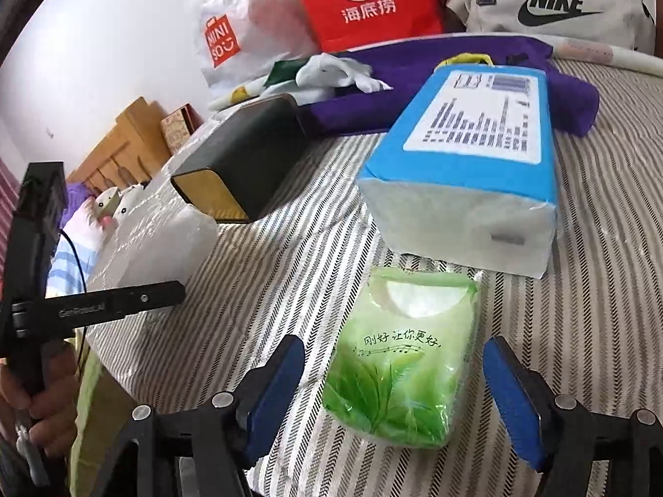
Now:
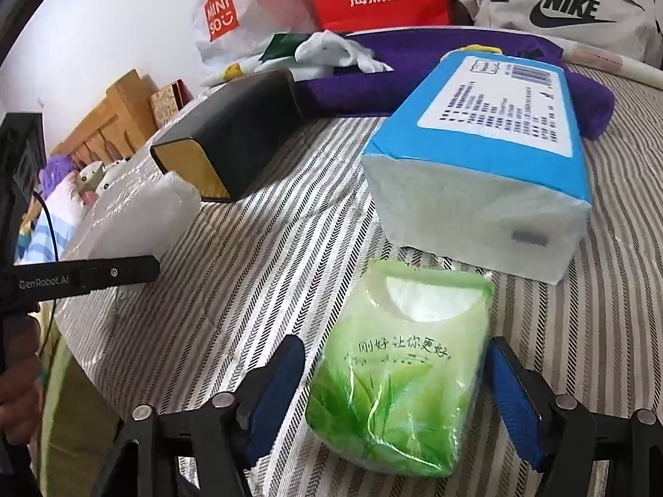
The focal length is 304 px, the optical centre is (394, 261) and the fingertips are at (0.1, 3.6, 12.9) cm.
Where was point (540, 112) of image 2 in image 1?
[514, 122]
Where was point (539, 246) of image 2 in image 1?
[518, 245]
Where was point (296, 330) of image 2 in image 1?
[314, 332]
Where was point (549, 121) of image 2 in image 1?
[522, 130]
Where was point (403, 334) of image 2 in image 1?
[401, 329]
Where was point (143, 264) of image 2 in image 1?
[170, 289]
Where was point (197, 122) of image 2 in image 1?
[212, 152]
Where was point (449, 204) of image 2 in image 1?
[435, 216]
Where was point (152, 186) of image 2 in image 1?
[174, 215]
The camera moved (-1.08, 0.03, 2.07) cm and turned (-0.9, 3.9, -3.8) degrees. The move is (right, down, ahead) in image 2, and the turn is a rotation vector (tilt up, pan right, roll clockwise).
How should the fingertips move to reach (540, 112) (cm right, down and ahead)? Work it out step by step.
Same point in image 1: (514, 122)
Lens distortion: too large to triangulate
Depth ≈ 11.6 cm
Right of the camera ≈ 6.7 cm
Down from the camera ≈ -6.9 cm
From the fingertips = (right, down, depth) − fingertips = (6.7, -6.9, 11.6) − (0.1, 3.6, 12.9) = (6.6, -10.5, -1.3) cm
Between the fingers? no
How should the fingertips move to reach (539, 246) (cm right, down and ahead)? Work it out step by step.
Same point in image 1: (518, 245)
Lens distortion: too large to triangulate
Depth ≈ 11.3 cm
Right of the camera ≈ 5.9 cm
Down from the camera ≈ -0.6 cm
From the fingertips = (right, down, depth) − fingertips = (5.9, -0.6, 11.3) − (0.1, 3.6, 12.9) = (5.8, -4.2, -1.6) cm
Between the fingers? no
